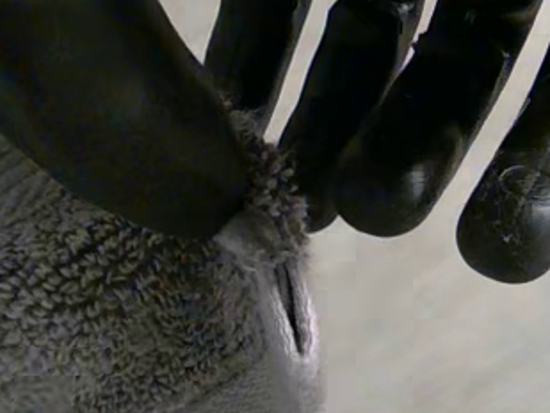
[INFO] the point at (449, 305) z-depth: 57 centimeters
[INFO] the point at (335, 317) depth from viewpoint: 56 centimeters
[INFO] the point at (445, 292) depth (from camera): 58 centimeters
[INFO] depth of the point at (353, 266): 57 centimeters
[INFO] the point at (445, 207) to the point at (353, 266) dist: 10 centimeters
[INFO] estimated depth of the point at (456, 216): 59 centimeters
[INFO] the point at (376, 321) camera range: 56 centimeters
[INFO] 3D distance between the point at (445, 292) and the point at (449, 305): 1 centimeter
